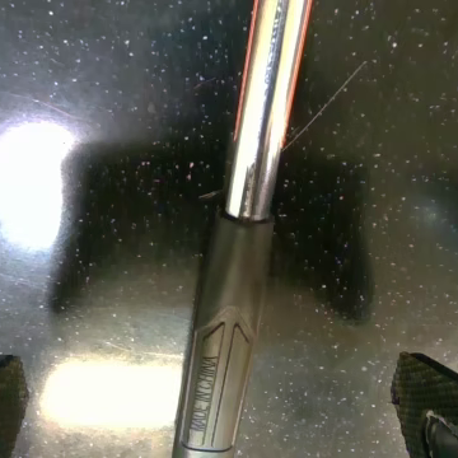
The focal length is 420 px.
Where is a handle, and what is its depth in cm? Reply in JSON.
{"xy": [233, 286], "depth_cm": 8.9}
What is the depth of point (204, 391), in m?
0.101
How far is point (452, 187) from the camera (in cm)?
9.4
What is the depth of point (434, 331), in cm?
10.8
